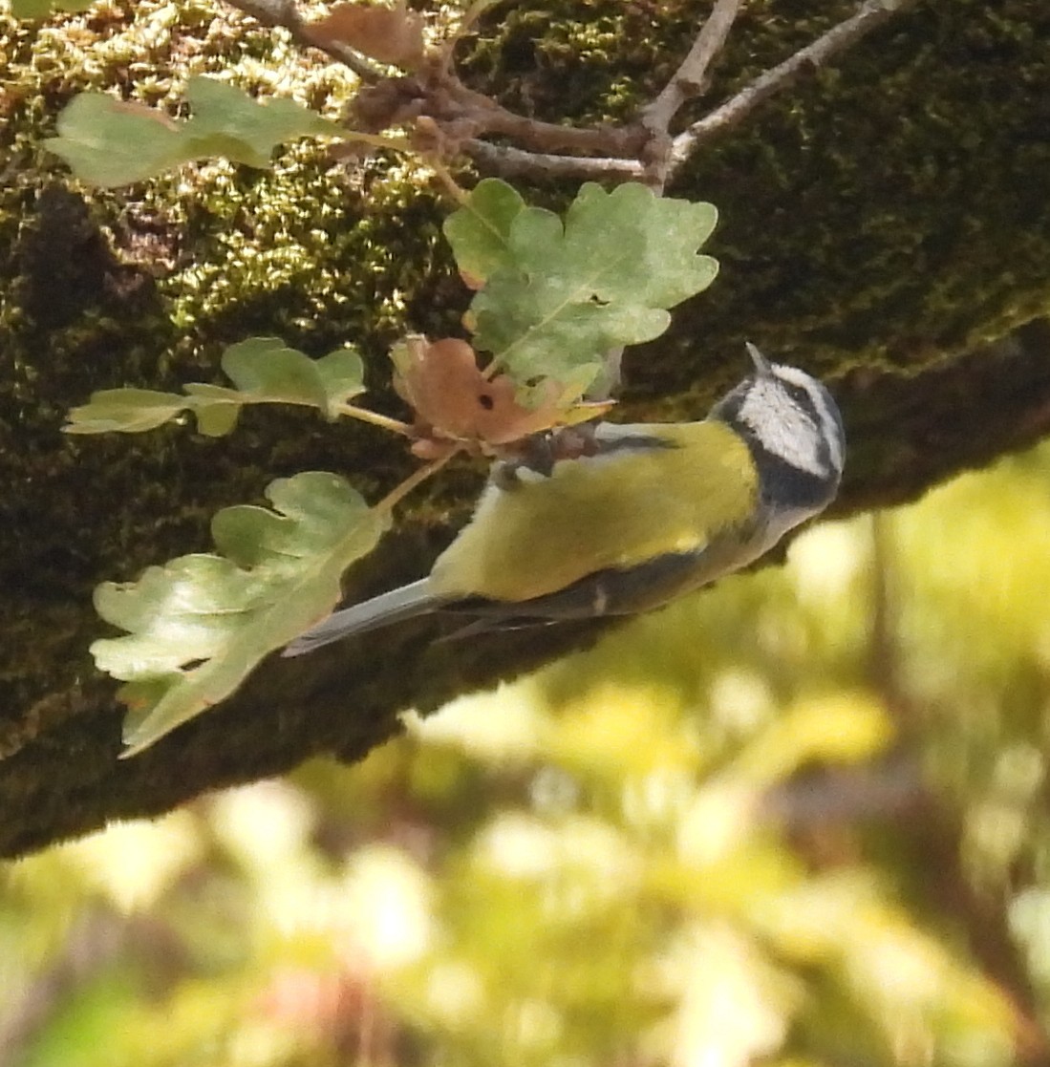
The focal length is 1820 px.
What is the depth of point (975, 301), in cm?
43.7
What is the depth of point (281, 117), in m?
0.290
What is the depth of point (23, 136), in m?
0.386
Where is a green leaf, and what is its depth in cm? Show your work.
Position in the image: (223, 401)
Edges: (67, 422), (362, 367)
Apparent size = sqrt((362 - 67)**2 + (422 - 367)**2) = 300 px
Real size ~ 5.0 cm
Distance from the camera = focal length * real size / apparent size = 1820 * 5.0 / 300 = 30.3 cm
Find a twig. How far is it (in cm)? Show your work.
Position in the image: (540, 129)
Edges: (446, 103), (638, 151)
Apparent size = sqrt((638 - 446)**2 + (151 - 103)**2) = 198 px
Real size ~ 3.6 cm
Distance from the camera = focal length * real size / apparent size = 1820 * 3.6 / 198 = 33.1 cm
